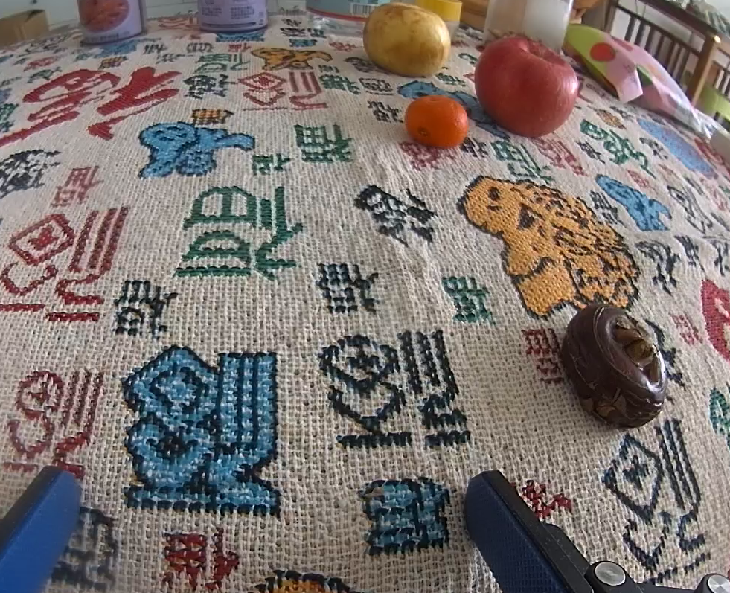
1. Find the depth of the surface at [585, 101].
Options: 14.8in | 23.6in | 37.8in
14.8in
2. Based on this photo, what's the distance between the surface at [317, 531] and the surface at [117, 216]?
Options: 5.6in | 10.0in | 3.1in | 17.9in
5.6in
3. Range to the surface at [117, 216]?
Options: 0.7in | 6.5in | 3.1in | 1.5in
6.5in
